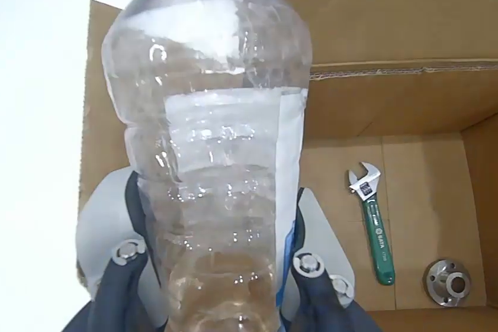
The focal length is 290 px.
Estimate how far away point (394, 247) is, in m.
0.345
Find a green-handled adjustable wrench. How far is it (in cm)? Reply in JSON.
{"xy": [366, 186], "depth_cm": 34.5}
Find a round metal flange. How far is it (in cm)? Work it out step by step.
Location: (447, 279)
Edges: (433, 263), (462, 301)
Apparent size = √((462 − 433)² + (301 − 263)²) = 48 px
Real size ≈ 5.2 cm
Depth = focal length × real size ÷ apparent size = 290 × 5.2 ÷ 48 = 31.4 cm
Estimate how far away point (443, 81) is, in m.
0.231
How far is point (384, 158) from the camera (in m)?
0.362
